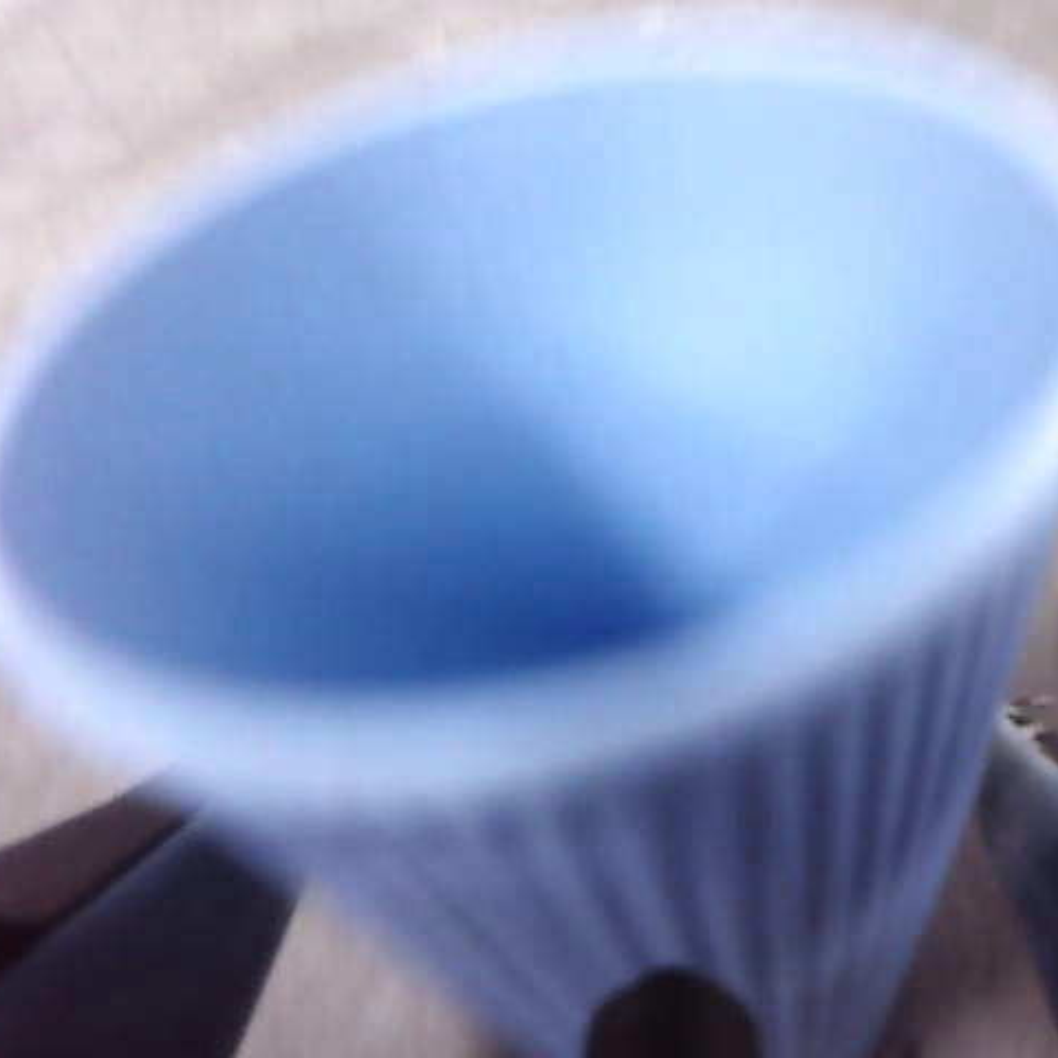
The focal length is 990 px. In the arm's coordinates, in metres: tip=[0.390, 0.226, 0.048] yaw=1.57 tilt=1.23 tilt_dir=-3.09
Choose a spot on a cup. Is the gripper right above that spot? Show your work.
Cup: at (598, 508)
Spot straight below the gripper: (682, 861)
Gap right in the picture ~ -0.006 m
Gap up in the picture ~ 0.020 m
Picture right, in the arm's axes = (cos(yaw), sin(yaw)) = (cos(1.57), sin(1.57)) = (0.001, 1.000)
Picture up, in the arm's axes = (-sin(yaw), cos(yaw)) = (-1.000, 0.001)
Move = gap right * picture right + gap up * picture up = -0.006 * (0.001, 1.000) + 0.020 * (-1.000, 0.001) = (-0.020, -0.006) m
Goal = tip + move = (0.390, 0.226) + (-0.020, -0.006) = (0.370, 0.220) m
Distance to move = sqrt((-0.020)**2 + (-0.006)**2) = 0.021 m
Lined up (within 0.02 m)? 0.021 >= 0.02, so no
